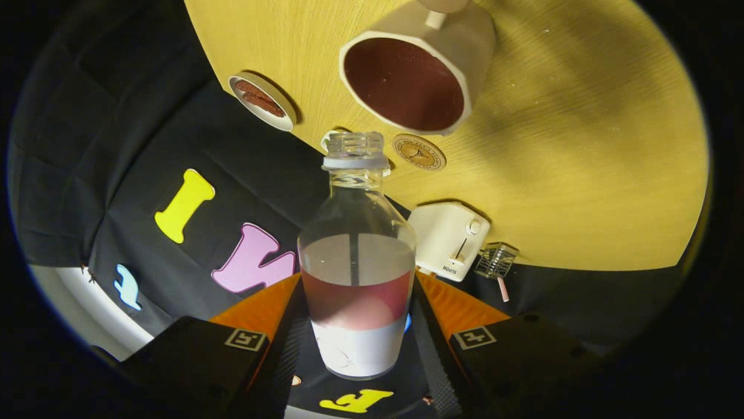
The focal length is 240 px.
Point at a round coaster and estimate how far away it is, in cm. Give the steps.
Location: (419, 152)
Endpoints: (392, 142), (446, 162)
Apparent span = sqrt((446 - 392)^2 + (162 - 142)^2) = 58 px
Physical span ≈ 10.9 cm
Distance = focal length * physical span / apparent span = 240 * 10.9 / 58 = 45.1 cm
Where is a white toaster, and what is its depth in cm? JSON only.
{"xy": [448, 239], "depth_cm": 44.3}
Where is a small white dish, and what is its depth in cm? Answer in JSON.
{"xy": [261, 100], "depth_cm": 55.6}
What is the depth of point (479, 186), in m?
0.437
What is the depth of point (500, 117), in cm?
25.8
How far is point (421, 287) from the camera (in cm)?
12.4
